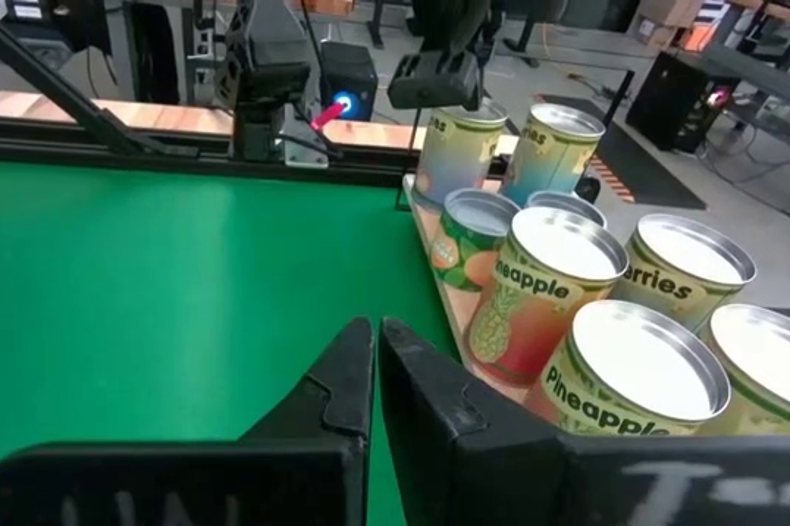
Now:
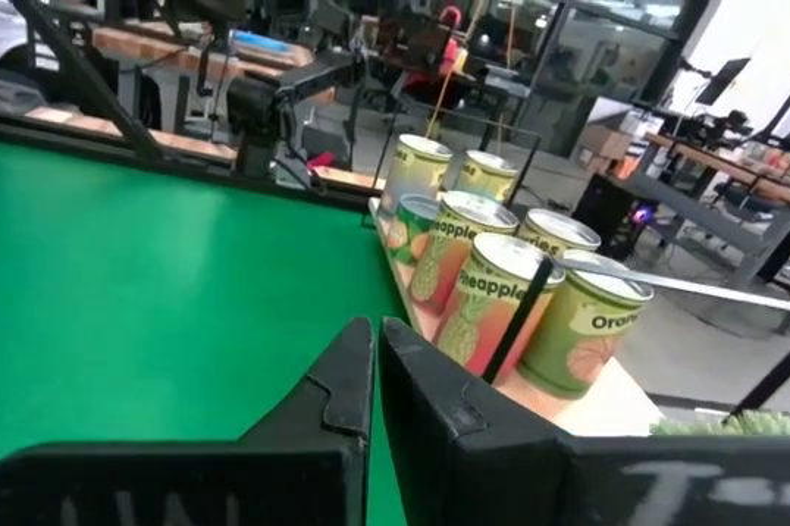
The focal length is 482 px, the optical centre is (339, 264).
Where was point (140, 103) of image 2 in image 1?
[136, 46]
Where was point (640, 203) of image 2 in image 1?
[717, 83]
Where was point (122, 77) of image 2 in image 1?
[111, 17]
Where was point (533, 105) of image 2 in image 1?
out of view
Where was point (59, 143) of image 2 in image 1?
[18, 149]
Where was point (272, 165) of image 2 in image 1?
[277, 142]
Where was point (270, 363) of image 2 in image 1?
hidden
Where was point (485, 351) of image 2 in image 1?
hidden
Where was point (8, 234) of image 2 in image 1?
out of view
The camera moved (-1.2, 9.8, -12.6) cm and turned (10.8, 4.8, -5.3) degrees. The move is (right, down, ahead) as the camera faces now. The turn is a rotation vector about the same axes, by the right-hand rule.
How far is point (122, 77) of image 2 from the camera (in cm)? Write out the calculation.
Match in image 1: (111, 17)
Lens distortion: small
With the camera's turn undone = (111, 17) rotated by (-10.8, -4.8, 5.3) degrees = (99, 95)
Disparity in x = 99 - 122 = -23 px
Pixels from centre = 99 - 339 = -240 px
Depth = (focal length · move right - pixels from centre · move ahead) / disparity = (482 · (-1.2) - (-240) · (-12.6)) / (-23) = (-578.4 - 3024) / (-23) = -3602.4 / (-23) = 156.6 cm
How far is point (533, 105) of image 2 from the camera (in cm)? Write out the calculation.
Match in image 1: out of view, so can't triangulate
Depth by eye ≈ 449.5 cm
